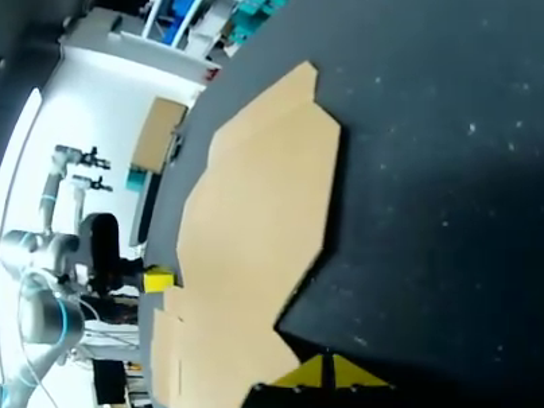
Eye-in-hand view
Report the depth value at point [247, 241].
7.4 in.
Give me the range from the camera to point [310, 116].
6.5 in.
how far between point [247, 241] and point [294, 49]
7.1 in.
Is the distance from the camera to point [353, 349] smaller than the distance from the camera to point [294, 49]? Yes or no?
Yes.
Point [243, 65] is how far from the camera?
15.3 in.
Camera-to-point [88, 205] range?
107.0 in.
Give me the depth of point [539, 292].
1.8 in.
need distance point [353, 349] to point [243, 65]
15.9 in.
